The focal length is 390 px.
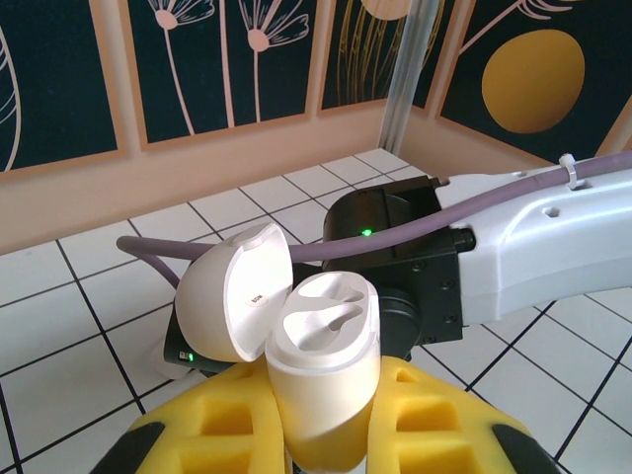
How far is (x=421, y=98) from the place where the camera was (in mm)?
883

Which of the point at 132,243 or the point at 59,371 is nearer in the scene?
the point at 132,243

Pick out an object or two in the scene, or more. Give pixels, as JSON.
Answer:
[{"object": "purple cable", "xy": [197, 247]}, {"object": "green LED", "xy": [367, 233]}]

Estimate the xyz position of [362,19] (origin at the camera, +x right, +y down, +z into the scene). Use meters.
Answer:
(0.091, -0.411, 0.725)

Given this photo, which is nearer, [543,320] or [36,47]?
[36,47]

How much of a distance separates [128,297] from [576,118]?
2.521 feet

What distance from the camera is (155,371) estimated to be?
1.354 feet

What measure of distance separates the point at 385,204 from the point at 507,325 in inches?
16.64

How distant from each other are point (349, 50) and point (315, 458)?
784mm

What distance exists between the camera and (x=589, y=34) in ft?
2.05

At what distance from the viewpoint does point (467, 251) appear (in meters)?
0.17

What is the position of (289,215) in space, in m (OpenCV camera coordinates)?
(-0.042, -0.040, 0.671)

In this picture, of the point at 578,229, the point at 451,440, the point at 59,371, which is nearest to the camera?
the point at 451,440

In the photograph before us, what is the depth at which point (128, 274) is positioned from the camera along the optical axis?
1.700 ft

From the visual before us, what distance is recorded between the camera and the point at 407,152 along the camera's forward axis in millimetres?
955

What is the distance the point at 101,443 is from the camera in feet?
1.15

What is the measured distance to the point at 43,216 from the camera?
53.3 centimetres

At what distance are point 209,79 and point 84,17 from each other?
0.18 metres
